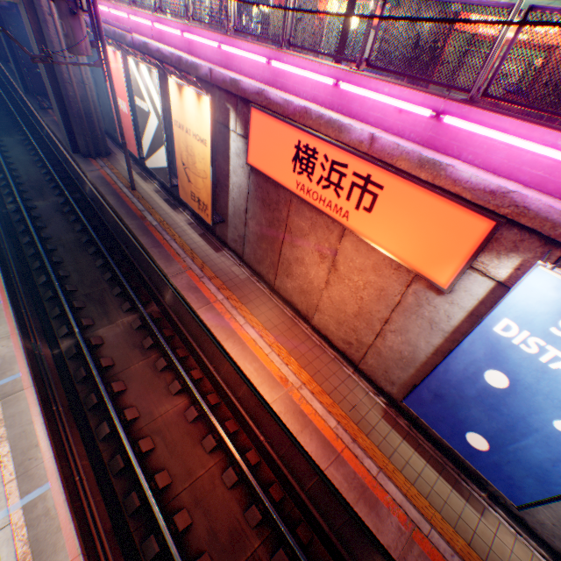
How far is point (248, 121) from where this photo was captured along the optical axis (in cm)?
821

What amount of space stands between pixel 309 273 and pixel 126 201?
1070 cm

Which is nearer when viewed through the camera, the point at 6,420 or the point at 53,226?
the point at 6,420

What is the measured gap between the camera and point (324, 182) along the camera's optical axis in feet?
22.4

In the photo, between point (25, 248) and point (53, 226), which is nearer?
point (25, 248)

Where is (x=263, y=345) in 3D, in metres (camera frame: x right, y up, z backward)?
(-0.55, -2.08, -8.95)

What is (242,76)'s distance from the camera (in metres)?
8.07

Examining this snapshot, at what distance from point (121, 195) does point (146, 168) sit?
111 inches

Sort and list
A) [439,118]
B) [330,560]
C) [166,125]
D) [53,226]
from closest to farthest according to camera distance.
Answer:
[439,118], [330,560], [166,125], [53,226]

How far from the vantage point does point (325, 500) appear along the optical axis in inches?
271

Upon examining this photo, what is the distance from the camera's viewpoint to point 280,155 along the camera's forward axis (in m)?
7.59

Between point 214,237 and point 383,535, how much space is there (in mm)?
11102

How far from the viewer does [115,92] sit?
1179cm

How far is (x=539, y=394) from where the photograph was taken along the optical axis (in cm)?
449

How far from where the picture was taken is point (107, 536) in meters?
6.02

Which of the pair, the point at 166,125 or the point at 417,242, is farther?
the point at 166,125

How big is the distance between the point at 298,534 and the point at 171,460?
3.61 meters

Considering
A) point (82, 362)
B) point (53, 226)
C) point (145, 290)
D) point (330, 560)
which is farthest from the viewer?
point (53, 226)

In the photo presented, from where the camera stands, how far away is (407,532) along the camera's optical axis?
6059 millimetres

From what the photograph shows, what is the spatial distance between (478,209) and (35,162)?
23.9 m

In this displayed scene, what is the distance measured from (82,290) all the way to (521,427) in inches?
537

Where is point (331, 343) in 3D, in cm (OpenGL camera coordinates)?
(167, -204, -913)

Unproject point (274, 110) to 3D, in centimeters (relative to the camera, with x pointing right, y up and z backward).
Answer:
(-14, 430, -711)
